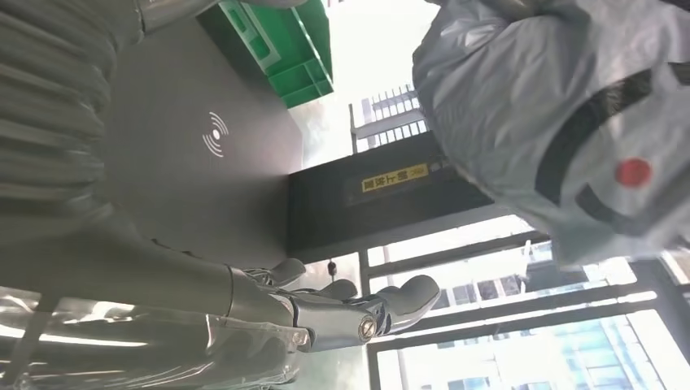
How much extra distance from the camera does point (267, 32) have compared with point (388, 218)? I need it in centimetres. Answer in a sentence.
Depth difference is 14.0 cm.

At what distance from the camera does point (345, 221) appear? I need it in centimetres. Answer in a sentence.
Its depth is about 48.5 cm.

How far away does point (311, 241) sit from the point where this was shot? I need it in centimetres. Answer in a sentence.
It's about 48.7 cm away.

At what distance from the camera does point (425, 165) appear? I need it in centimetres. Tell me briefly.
Maybe 48.6 cm.

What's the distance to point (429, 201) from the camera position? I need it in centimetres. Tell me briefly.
About 45.6 cm.

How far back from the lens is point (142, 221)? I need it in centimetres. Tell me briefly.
Roughly 28.1 cm from the viewpoint.

